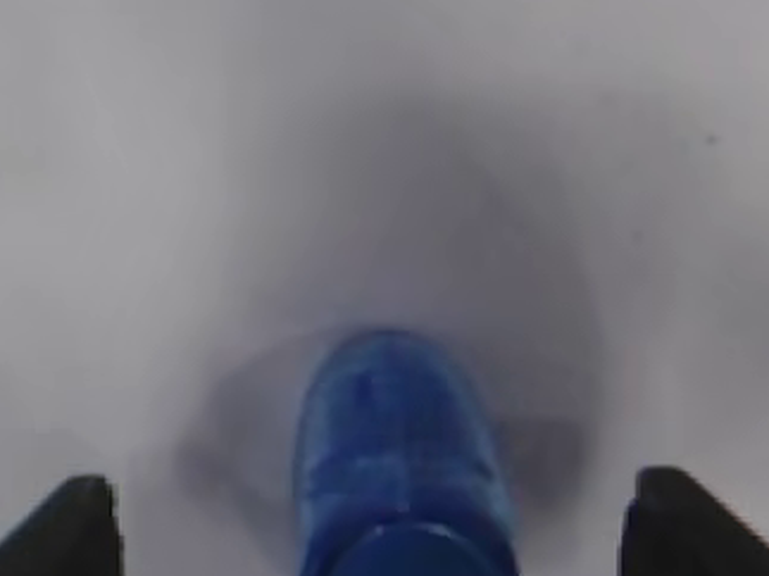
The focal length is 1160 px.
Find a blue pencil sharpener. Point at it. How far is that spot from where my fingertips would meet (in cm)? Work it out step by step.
Where the fingertips would meet: at (364, 508), depth ≈ 12.1 cm
Blue pencil sharpener: at (403, 546), depth ≈ 9.6 cm
Ahead = object depth - fingertip depth = 9.6 - 12.1 = -2.5 cm
Right of the fingertips ≈ 0.3 cm
Down from the fingertips ≈ -0.2 cm
Total distance = √(ahead² + right² + down²) = √((-2.5)² + 0.3² + (-0.2)²) = 2.5 cm
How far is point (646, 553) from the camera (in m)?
0.108
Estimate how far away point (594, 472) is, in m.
0.133
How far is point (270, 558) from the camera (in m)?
0.135
